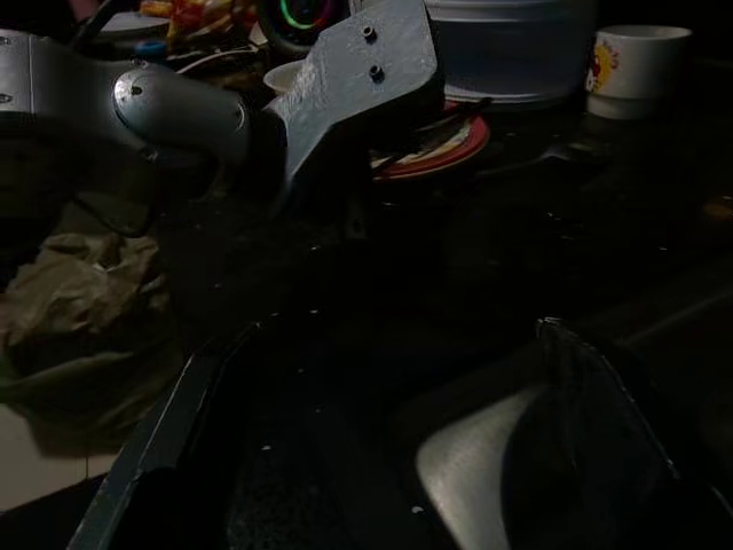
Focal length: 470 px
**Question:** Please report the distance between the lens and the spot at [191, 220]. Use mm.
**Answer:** 342

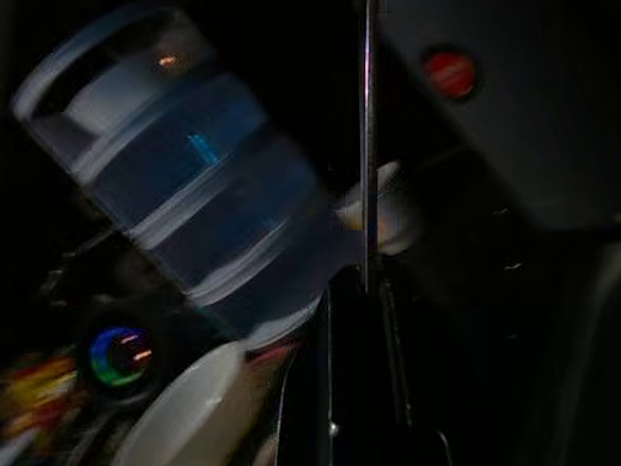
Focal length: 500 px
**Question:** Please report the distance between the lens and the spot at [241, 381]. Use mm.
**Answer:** 450

